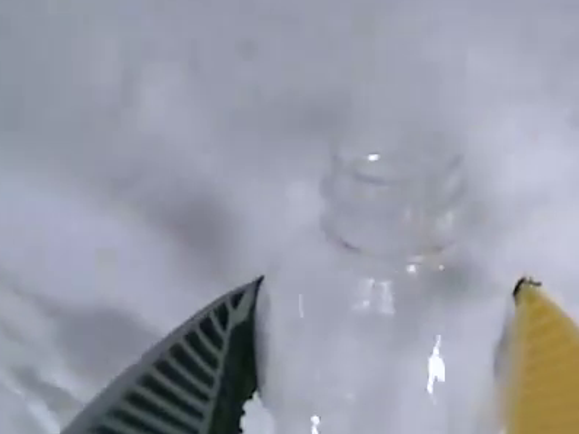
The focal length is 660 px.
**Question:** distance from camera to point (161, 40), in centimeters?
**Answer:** 10.9

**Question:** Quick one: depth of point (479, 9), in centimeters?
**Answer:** 10.1

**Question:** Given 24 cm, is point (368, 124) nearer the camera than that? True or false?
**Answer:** true

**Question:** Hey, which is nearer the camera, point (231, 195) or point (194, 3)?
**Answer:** point (194, 3)

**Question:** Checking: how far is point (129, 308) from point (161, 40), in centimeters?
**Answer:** 6.1

